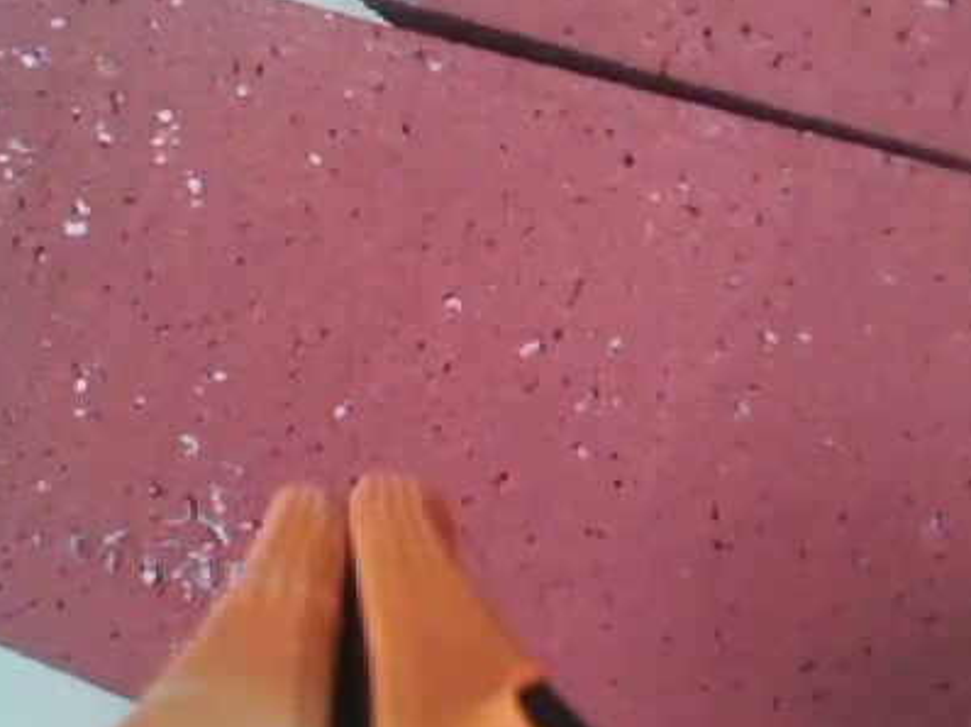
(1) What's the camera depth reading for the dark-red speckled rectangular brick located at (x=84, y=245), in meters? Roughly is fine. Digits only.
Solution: 0.20
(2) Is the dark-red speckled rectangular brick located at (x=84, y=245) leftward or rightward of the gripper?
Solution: left
